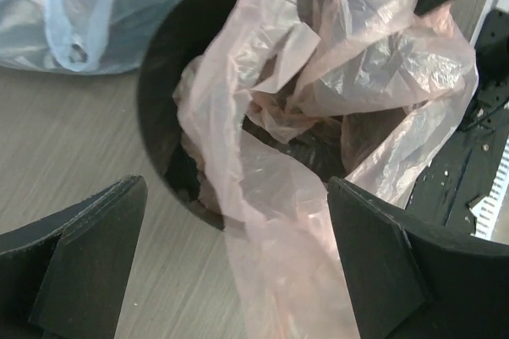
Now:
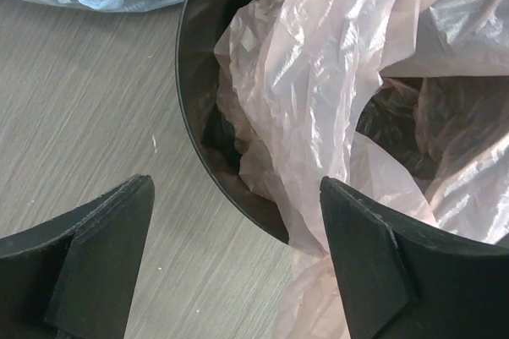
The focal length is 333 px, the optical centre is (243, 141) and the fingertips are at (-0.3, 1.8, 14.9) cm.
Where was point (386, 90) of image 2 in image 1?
[319, 124]
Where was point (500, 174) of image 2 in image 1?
[378, 171]
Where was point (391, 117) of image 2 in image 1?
[328, 148]
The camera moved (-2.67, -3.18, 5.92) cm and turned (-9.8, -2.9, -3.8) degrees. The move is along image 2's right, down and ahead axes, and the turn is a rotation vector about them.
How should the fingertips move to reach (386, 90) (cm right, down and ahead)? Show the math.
Match in image 1: (319, 124)
Lens distortion: small
Without the rotation = (319, 124) rotated by (9.8, 2.9, 3.8) degrees = (342, 71)
Parallax in x = 342 - 386 = -44 px
Pixels from centre = 342 - 243 = 99 px
Depth = (focal length * move right - pixels from centre * move ahead) / parallax = (333 * (-2.67) - 99 * 5.92) / (-44) = (-889.11 - 586.08) / (-44) = -1475.19 / (-44) = 33.5 cm
Right of the camera: about 14.6 cm
Down from the camera: about -5.1 cm
From the fingertips = (right, down, depth) - fingertips = (14.6, -5.1, 33.5) - (-0.3, 1.8, 14.9) = (14.9, -6.9, 18.6) cm
Between the fingers? no
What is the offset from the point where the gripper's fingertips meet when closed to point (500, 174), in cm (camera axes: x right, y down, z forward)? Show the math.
Match in image 1: (378, 171)
Lens distortion: small
Without the rotation = (378, 171) rotated by (9.8, 2.9, 3.8) degrees = (397, 124)
Parallax in x = 397 - 500 = -103 px
Pixels from centre = 397 - 243 = 154 px
Depth = (focal length * move right - pixels from centre * move ahead) / parallax = (333 * (-2.67) - 154 * 5.92) / (-103) = (-889.11 - 911.68) / (-103) = -1800.79 / (-103) = 17.5 cm
Right of the camera: about 13.7 cm
Down from the camera: about 1.8 cm
From the fingertips = (right, down, depth) - fingertips = (13.7, 1.8, 17.5) - (-0.3, 1.8, 14.9) = (14.0, 0.0, 2.6) cm
Between the fingers? no
